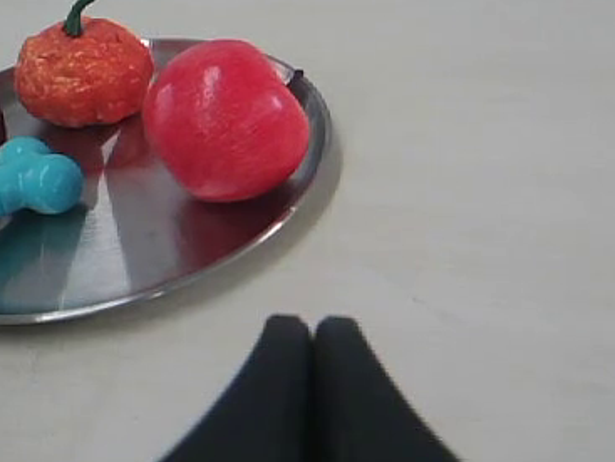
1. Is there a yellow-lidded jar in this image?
no
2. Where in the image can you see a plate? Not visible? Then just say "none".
(134, 253)
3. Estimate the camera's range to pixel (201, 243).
0.400 metres
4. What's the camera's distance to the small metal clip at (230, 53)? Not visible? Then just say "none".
none
